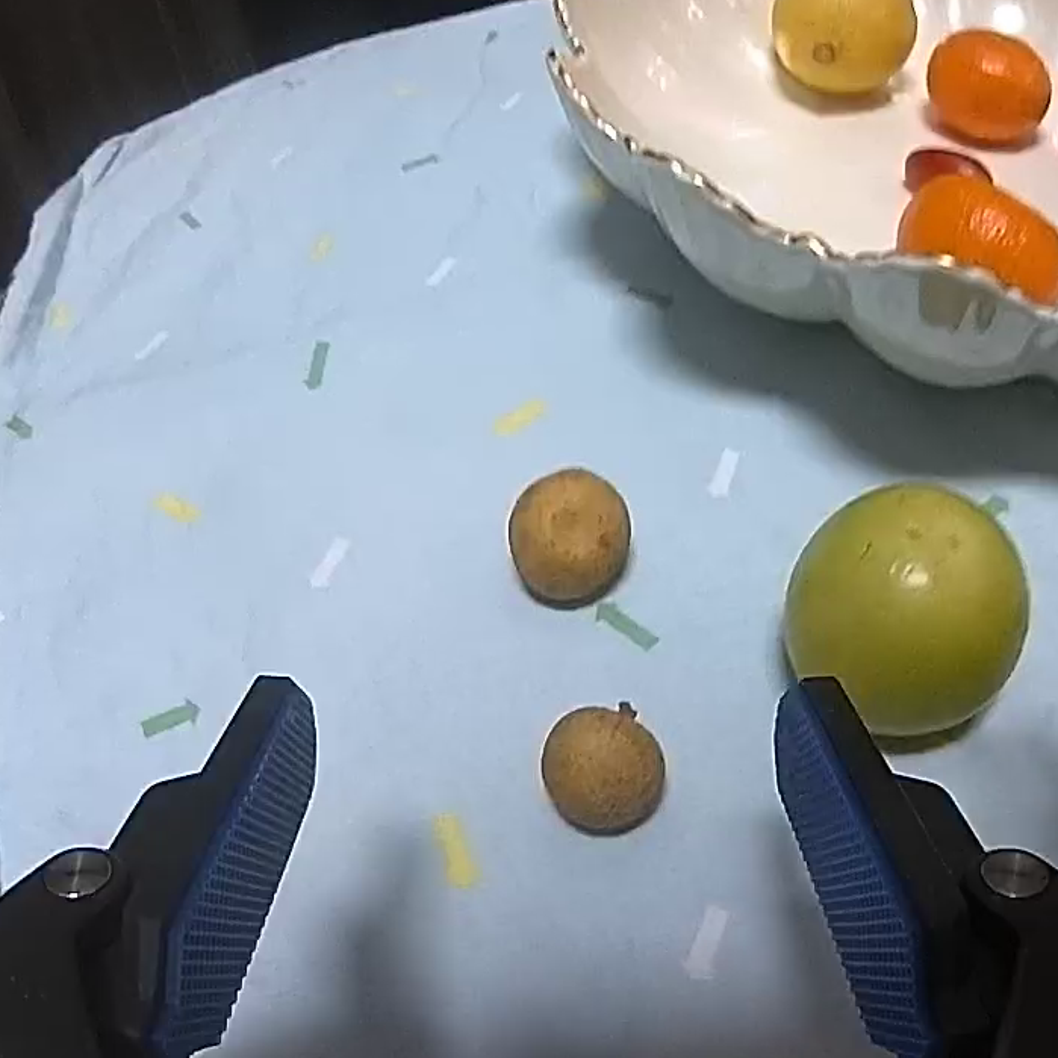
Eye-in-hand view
1. To pick up the small tan-brown fruit at <601, 768>, how wide is it across?
A: 41 millimetres B: 22 millimetres
B
2. Tell me: the white scalloped bowl or the small tan-brown fruit at <601, 768>, which is nearer the camera?
A: the white scalloped bowl B: the small tan-brown fruit
B
3. Estimate how far from the lens the green-yellow round fruit at <904, 604> is.
A: 146 millimetres B: 402 millimetres C: 242 millimetres
A
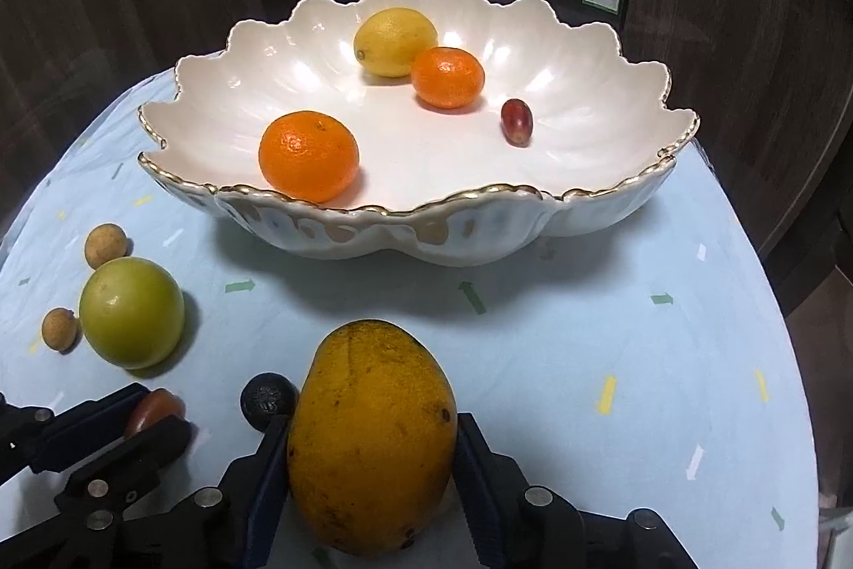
4. To pick up the mango at <371, 445>, how wide is it across?
A: 97 millimetres B: 428 millimetres C: 203 millimetres D: 46 millimetres
D
5. Tell me: the wide white bowl or the mango at <371, 445>, which is nearer the camera?
A: the wide white bowl B: the mango
B
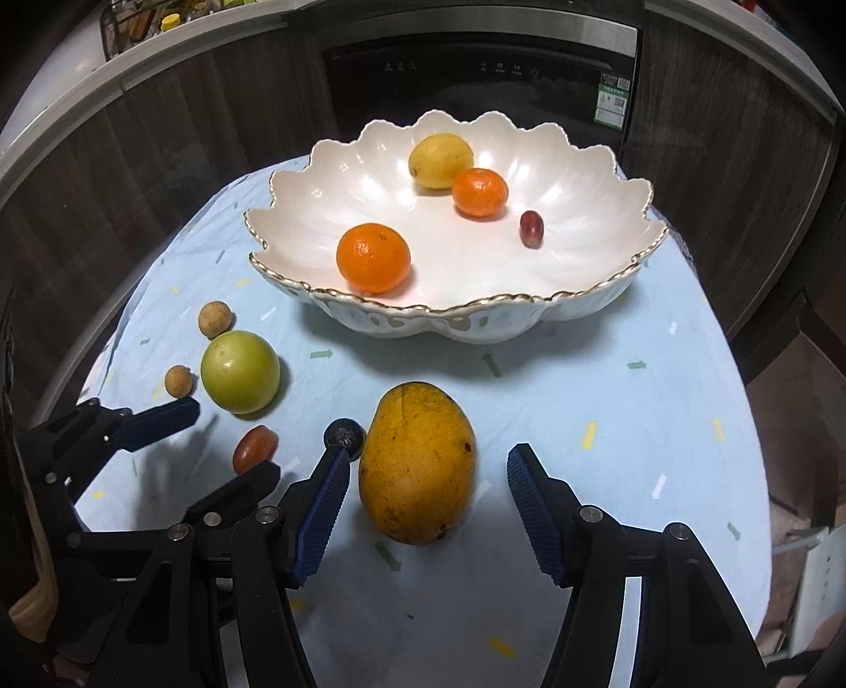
6. Tell me: the wide white bowl or the mango at <418, 457>, which is nearer the camera?
A: the mango B: the wide white bowl
A
